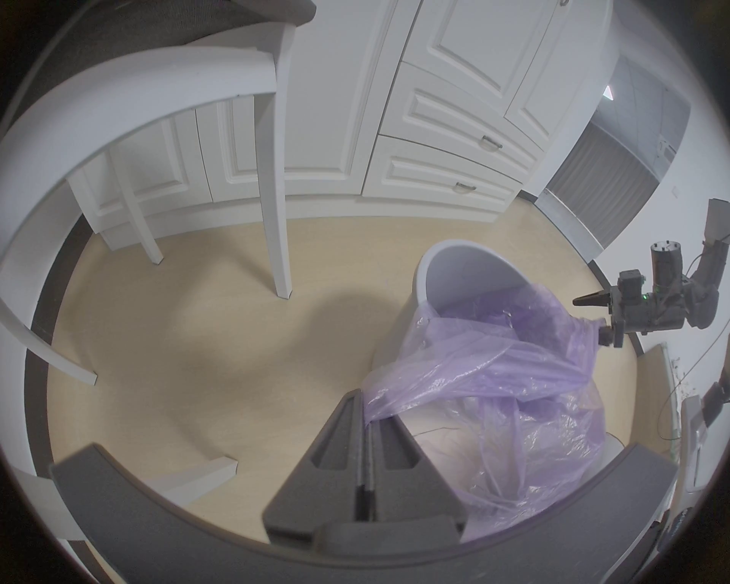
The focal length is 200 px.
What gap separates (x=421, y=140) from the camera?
440 mm

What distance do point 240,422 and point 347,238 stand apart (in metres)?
0.495

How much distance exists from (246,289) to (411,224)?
56.4cm

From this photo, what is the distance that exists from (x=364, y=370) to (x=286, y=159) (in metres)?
0.489

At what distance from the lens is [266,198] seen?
8.51 inches

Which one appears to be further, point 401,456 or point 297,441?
point 297,441

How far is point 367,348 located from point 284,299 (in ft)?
0.648

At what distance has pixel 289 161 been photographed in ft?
1.284

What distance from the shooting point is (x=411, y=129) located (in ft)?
1.337

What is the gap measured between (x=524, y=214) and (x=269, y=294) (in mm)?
1900

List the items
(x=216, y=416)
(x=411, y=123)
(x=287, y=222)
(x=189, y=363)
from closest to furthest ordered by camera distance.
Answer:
(x=216, y=416) < (x=189, y=363) < (x=411, y=123) < (x=287, y=222)

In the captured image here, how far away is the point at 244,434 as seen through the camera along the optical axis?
0.786 feet

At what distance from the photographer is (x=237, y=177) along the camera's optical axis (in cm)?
37.0

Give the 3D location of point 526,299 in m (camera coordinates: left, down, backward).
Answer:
(-0.233, 0.009, -0.236)

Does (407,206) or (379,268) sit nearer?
(379,268)

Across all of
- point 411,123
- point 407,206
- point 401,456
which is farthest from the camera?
point 407,206

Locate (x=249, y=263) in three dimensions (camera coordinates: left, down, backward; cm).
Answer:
(27.2, -7.0, -42.4)

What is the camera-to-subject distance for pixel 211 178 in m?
0.341

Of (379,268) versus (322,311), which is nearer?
(322,311)

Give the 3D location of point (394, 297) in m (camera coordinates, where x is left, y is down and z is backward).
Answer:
(-0.070, 0.012, -0.468)

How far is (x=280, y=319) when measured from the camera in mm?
367

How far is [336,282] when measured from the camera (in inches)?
17.79

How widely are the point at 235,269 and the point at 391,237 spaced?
1.465ft
